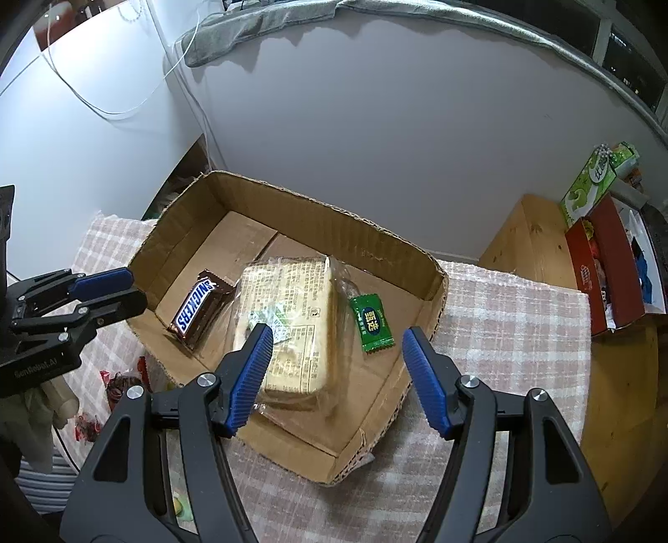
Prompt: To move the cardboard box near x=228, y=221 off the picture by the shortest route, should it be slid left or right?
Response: left

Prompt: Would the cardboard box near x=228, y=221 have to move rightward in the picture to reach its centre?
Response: yes

